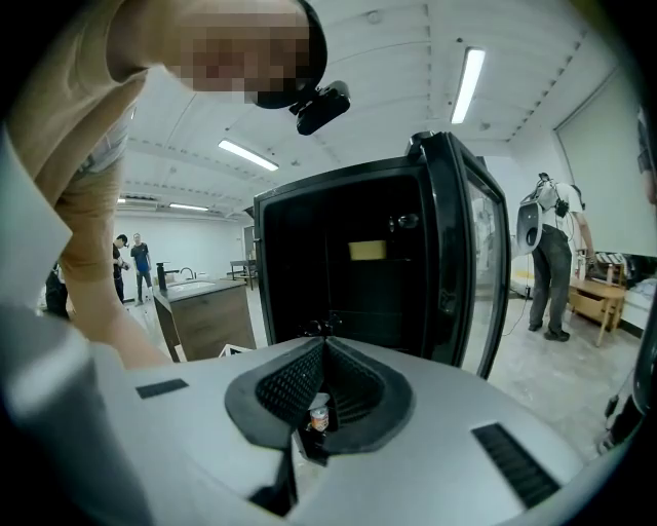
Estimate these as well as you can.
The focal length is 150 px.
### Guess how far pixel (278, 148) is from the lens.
2.540 m

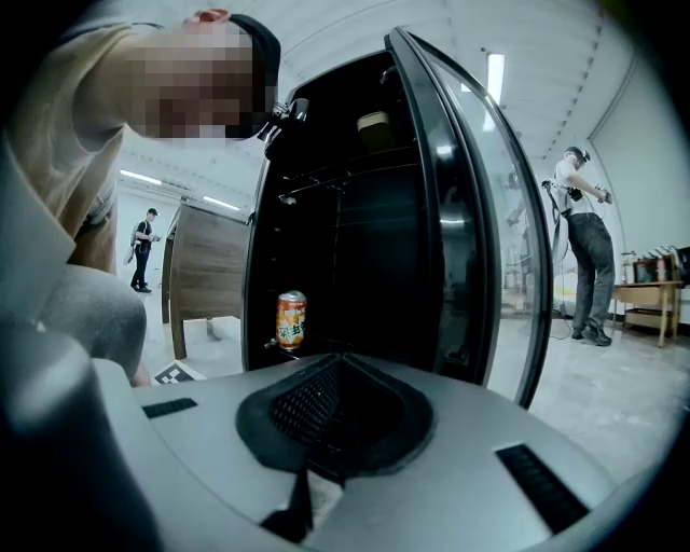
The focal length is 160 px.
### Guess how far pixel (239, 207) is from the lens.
4.572 m

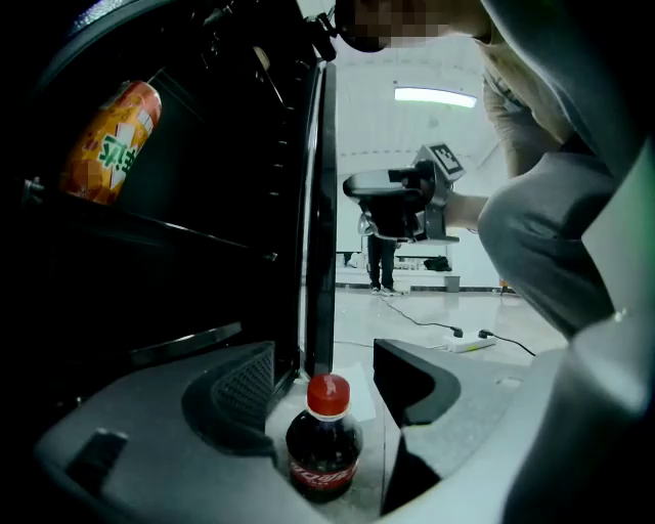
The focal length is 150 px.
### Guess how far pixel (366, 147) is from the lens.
2.840 m

